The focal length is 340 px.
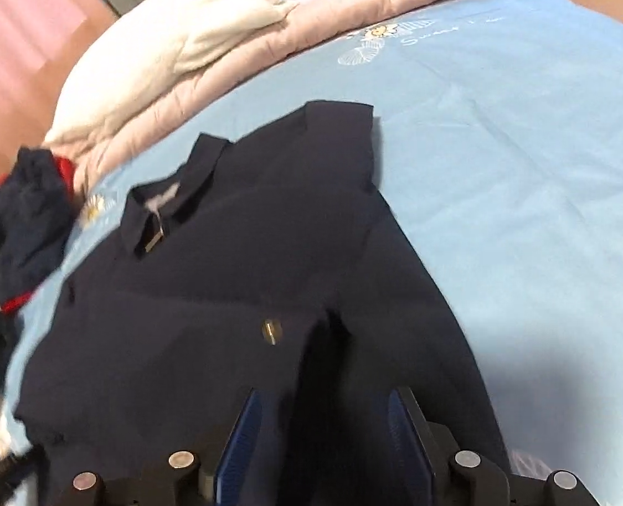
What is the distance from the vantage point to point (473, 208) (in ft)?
0.661

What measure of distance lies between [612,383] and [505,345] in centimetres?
6.3

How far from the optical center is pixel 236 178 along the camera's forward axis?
1.072ft

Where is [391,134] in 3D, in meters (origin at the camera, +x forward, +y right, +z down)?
(0.281, 0.068, -0.105)

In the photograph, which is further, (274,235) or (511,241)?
(274,235)

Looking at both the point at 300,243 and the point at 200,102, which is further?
the point at 200,102

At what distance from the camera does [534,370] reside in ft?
0.435

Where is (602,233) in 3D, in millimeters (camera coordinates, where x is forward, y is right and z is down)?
(149, 172, -20)

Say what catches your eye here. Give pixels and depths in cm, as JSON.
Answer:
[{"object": "dark navy collared shirt", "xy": [218, 283], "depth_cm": 21.4}, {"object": "cream blanket", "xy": [196, 39], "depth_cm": 47.6}]

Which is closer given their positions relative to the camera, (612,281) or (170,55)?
(612,281)

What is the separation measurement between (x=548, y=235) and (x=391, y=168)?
129 mm

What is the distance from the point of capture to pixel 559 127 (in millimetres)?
204

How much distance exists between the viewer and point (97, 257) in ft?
1.336

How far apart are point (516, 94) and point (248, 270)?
0.272m

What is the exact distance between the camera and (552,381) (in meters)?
0.125

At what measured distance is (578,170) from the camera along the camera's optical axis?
178 mm

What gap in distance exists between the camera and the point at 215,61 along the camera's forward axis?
0.524 metres

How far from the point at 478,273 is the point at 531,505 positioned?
140 millimetres
